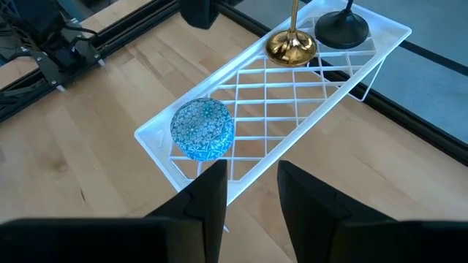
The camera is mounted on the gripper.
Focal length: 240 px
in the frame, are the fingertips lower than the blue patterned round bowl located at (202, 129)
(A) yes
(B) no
A
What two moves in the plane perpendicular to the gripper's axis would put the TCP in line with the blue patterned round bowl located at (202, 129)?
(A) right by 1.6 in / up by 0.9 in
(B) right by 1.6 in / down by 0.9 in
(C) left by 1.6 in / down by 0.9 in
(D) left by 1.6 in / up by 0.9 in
C
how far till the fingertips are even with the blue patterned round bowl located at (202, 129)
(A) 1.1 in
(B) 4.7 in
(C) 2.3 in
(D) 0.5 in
B
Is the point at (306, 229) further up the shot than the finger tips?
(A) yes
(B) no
B
